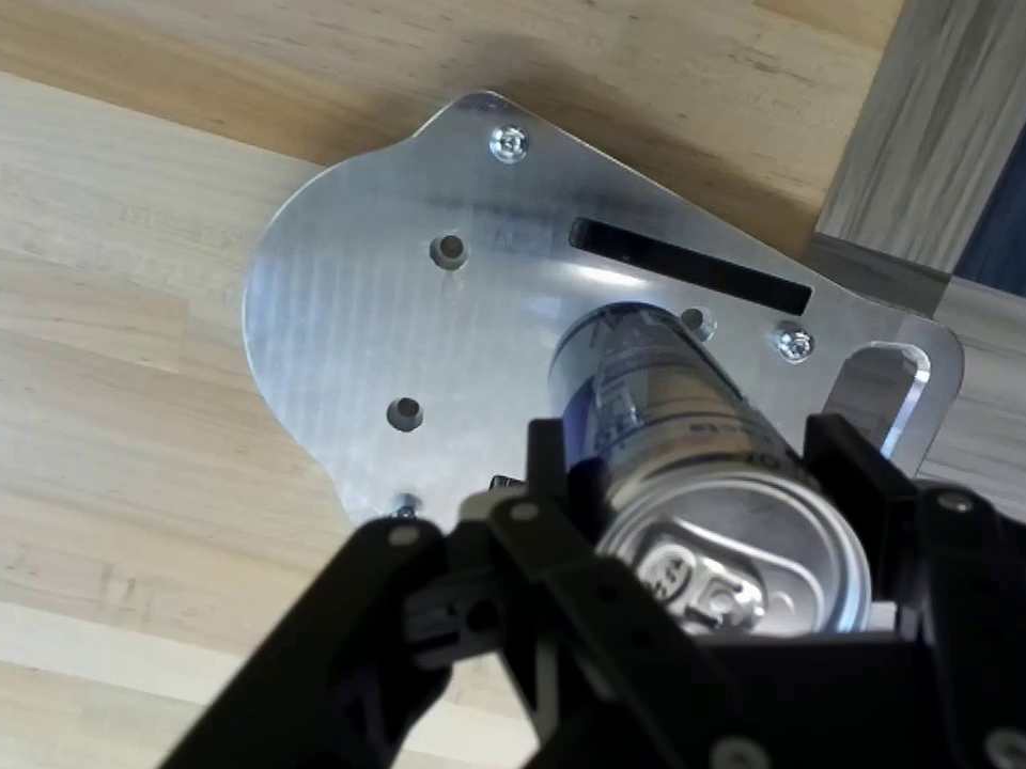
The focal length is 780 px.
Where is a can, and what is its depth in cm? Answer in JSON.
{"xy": [661, 399], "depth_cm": 15.9}
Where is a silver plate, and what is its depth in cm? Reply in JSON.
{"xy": [355, 310], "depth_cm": 30.3}
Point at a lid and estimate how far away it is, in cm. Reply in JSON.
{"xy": [789, 544], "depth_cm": 13.1}
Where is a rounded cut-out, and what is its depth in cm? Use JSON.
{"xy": [865, 391], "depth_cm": 32.4}
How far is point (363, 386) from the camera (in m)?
0.31
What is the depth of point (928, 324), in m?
0.32
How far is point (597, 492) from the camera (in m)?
0.14
